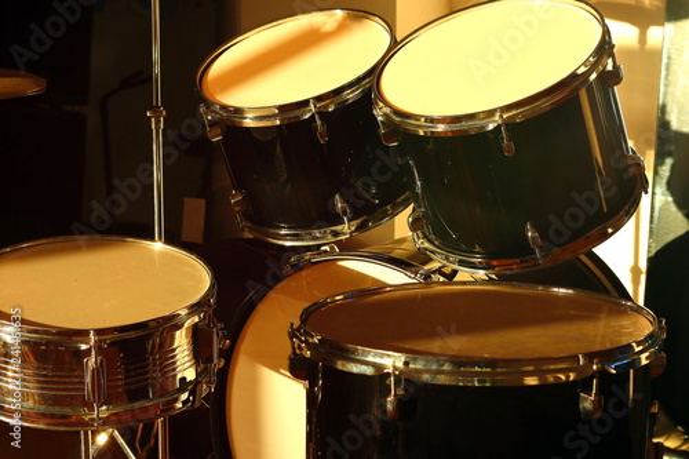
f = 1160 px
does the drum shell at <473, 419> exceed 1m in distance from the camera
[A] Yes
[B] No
[A]

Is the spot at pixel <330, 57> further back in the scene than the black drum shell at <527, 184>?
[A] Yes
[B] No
[A]

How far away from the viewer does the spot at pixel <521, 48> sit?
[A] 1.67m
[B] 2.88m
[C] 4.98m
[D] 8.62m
[A]

